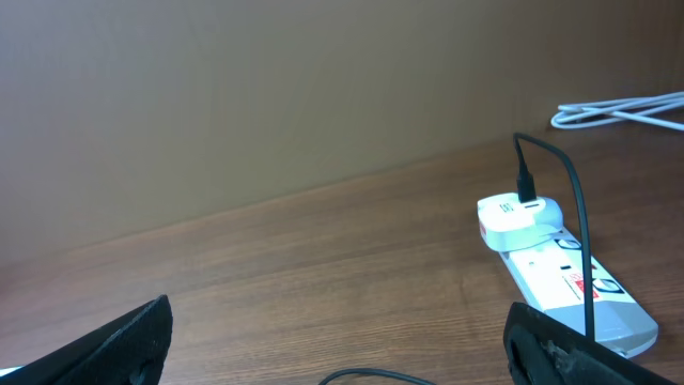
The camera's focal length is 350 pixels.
Operator: Am I right that pixel (242, 322) is closer to the camera than pixel (153, 297), or not? Reply YES or NO.
Robot: YES
Operator: Am I right that pixel (130, 129) is closer to the camera than pixel (447, 302), or not? Reply YES or NO.
Robot: NO
Operator: Am I right that pixel (311, 190) is closer to the camera than pixel (280, 334), or not? Reply YES or NO.
Robot: NO
